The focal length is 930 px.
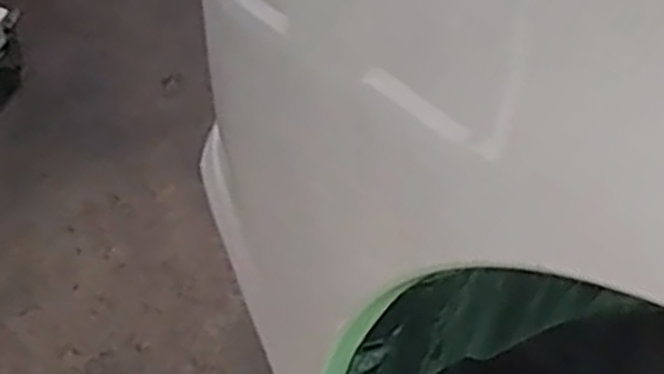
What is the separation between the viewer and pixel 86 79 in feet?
4.592

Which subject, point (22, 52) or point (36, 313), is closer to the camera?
point (36, 313)

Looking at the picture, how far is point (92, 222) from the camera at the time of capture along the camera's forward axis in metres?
1.236

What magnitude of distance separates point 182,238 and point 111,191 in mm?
140

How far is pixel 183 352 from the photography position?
114.7 centimetres

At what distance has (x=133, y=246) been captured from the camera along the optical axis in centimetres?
122.6

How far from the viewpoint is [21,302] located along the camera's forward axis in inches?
45.46

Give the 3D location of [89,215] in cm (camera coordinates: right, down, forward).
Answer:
(-32.5, 3.8, 124.9)

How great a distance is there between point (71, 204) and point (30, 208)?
5.4cm

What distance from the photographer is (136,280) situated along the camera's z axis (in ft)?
3.870

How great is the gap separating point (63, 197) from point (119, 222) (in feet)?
0.303

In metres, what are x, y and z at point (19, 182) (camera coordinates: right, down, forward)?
(-0.428, -0.006, 1.279)

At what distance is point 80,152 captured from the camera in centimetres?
133.7

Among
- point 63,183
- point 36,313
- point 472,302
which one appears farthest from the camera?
point 63,183

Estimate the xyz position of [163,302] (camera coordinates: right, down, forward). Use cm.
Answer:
(-20.9, 14.4, 115.0)

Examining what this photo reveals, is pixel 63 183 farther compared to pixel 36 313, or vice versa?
pixel 63 183

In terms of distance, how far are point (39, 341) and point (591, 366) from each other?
0.645m

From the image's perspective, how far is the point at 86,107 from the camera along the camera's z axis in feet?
4.514

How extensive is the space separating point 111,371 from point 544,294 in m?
0.683

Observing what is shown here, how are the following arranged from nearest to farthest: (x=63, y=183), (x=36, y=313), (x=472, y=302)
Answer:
1. (x=472, y=302)
2. (x=36, y=313)
3. (x=63, y=183)

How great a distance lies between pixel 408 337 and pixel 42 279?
778 mm

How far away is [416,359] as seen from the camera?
0.568 metres

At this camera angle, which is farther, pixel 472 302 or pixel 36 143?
pixel 36 143
